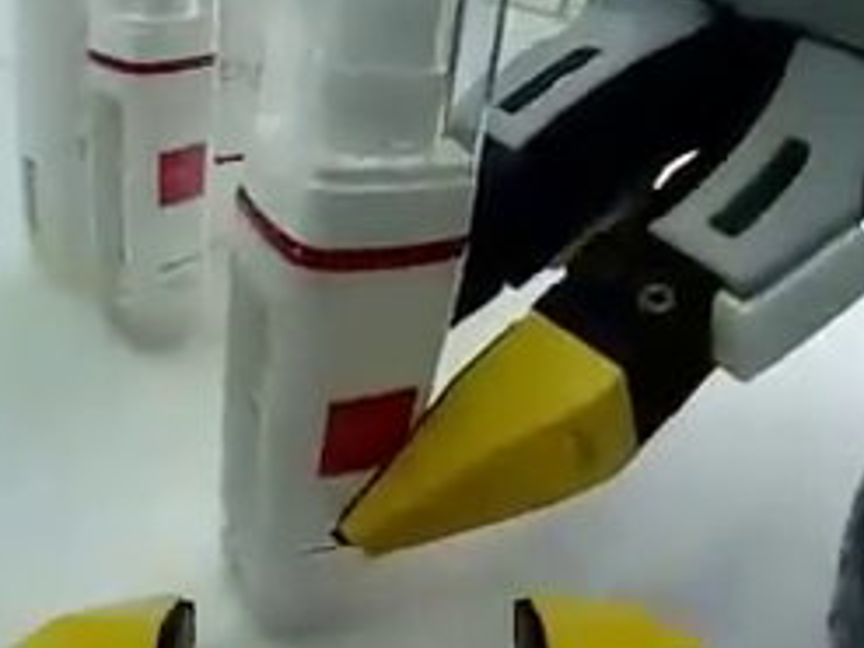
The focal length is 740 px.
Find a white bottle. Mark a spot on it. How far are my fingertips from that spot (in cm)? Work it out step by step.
Where the fingertips would meet: at (326, 547), depth ≈ 12.4 cm
White bottle: at (148, 50), depth ≈ 17.0 cm
Ahead = object depth − fingertip depth = 17.0 − 12.4 = 4.6 cm
Right of the fingertips ≈ -4.4 cm
Down from the fingertips ≈ -10.2 cm
Straight-line distance = √(ahead² + right² + down²) = √(4.6² + (-4.4)² + (-10.2)²) = 12.0 cm
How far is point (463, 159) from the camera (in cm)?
9.4
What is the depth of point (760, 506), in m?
0.170
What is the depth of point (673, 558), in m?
0.154
